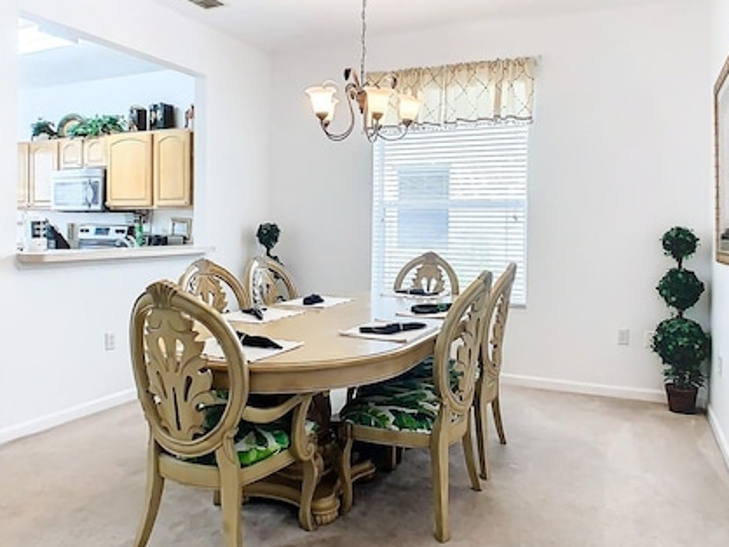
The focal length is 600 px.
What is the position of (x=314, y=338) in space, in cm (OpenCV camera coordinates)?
(-19, 25, 238)

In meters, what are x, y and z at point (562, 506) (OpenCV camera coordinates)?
(0.82, 0.95, 2.52)

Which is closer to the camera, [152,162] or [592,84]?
[592,84]

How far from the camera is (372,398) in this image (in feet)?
8.25

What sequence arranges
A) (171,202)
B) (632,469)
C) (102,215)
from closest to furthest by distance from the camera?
(632,469)
(171,202)
(102,215)

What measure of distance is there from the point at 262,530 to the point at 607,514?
4.46ft

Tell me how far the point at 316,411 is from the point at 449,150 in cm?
257

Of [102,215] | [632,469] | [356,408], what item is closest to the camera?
[356,408]

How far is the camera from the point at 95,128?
557 centimetres

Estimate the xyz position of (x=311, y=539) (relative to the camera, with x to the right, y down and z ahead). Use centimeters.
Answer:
(-19, 97, 228)

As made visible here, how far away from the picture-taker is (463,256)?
4.57 metres

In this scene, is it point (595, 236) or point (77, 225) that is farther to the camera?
point (77, 225)

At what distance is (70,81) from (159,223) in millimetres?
1807

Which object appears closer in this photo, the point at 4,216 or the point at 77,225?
the point at 4,216

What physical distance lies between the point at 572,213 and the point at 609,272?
0.48 metres

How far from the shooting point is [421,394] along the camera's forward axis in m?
2.50

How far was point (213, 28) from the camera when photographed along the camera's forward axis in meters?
4.53

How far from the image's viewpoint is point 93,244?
5.75 metres

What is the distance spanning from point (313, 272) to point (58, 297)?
207cm

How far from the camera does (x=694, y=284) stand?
367cm

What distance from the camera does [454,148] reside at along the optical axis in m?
4.54

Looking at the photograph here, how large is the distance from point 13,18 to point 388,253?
2941 mm

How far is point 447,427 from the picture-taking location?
2290 millimetres
